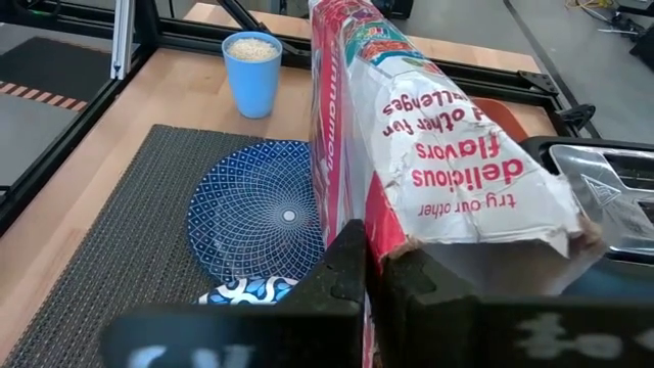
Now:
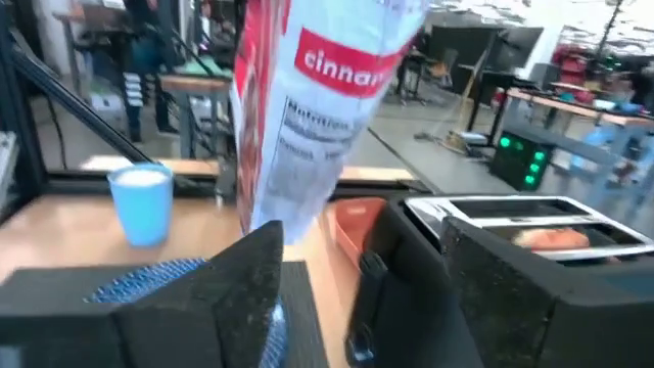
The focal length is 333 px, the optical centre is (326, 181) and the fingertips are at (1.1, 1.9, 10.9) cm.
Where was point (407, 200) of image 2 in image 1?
[552, 146]
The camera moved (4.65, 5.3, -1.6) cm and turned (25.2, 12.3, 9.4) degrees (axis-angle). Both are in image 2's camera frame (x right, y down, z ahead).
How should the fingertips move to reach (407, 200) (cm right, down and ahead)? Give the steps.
In image 1: (552, 146)
Lens distortion: small
With the camera's turn undone = (552, 146) rotated by (-25.2, -12.3, -9.4) degrees = (468, 263)
Shift in y = 263 − 200 = 63 px
Pixels from centre = 263 − 181 = 82 px
Depth = (focal length × move down − pixels from centre × move ahead) / shift = (333 × 5.3 − 82 × (-1.6)) / 63 = (1764.9 − (-131.2)) / 63 = 1896.1 / 63 = 30.1 cm
Right of the camera = (x − centre x) × depth / focal length = (407 − 326) × 30.1 / 333 = 7.3 cm
Down from the camera = (y − centre y) × depth / focal length = (200 − 181) × 30.1 / 333 = 1.7 cm
Offset = (right, down, depth) − fingertips = (7.3, 1.7, 30.1) − (1.1, 1.9, 10.9) = (6.2, -0.2, 19.2) cm
Between the fingers? no
